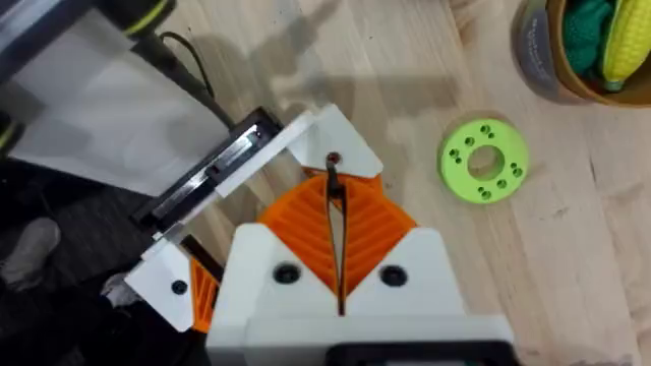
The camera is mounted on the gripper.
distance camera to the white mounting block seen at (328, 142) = 22.1cm.
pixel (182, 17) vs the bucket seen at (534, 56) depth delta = 5.9cm.
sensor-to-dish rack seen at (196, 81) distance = Not in the image.
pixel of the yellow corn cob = (622, 41)
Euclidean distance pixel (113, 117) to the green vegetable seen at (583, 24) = 32.4cm.
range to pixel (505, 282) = 41.0cm.
